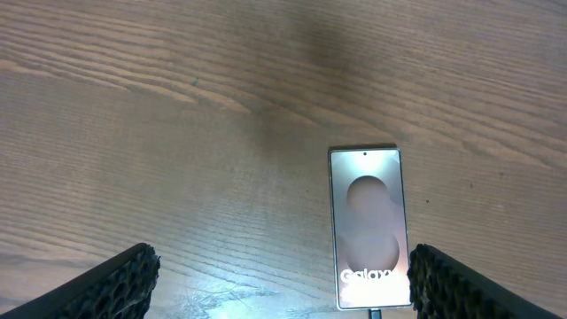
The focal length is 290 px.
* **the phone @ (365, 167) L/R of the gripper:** right
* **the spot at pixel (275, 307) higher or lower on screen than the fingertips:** lower
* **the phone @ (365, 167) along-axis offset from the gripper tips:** 199 millimetres
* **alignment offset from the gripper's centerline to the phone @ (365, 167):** 84 millimetres to the right and 68 millimetres down
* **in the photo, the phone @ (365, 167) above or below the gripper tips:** above
